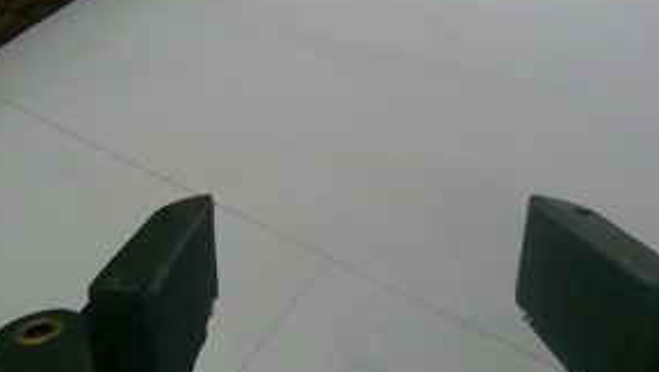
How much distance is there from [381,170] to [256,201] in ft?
0.179

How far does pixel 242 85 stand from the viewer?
265mm

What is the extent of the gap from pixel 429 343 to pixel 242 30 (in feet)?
0.720

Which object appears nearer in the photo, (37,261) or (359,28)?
(37,261)

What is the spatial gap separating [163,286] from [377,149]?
15.9cm

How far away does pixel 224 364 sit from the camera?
16.4 cm

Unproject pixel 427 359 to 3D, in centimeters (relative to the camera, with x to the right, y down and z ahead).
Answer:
(3.1, 5.5, 15.5)

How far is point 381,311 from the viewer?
16.8 cm

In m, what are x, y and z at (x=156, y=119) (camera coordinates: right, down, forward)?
(-0.090, -0.034, 0.257)

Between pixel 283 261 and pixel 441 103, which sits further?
pixel 441 103

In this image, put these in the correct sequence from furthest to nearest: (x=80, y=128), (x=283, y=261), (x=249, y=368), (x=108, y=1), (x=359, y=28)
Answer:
(x=108, y=1)
(x=359, y=28)
(x=80, y=128)
(x=283, y=261)
(x=249, y=368)

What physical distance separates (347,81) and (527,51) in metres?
0.089

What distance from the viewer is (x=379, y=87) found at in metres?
0.246

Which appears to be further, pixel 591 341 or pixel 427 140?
pixel 427 140

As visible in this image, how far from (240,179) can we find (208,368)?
8.5 centimetres

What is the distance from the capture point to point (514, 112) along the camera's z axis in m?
0.220

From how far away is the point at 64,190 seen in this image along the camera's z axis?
0.764ft

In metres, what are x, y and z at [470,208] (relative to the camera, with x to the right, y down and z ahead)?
(0.054, 0.009, 0.190)

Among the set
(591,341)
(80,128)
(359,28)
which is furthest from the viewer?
(359,28)

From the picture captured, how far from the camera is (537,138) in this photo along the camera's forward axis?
0.209m

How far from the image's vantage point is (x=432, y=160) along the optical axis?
0.688 feet

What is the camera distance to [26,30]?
0.345 meters

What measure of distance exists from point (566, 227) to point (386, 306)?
9.6 centimetres
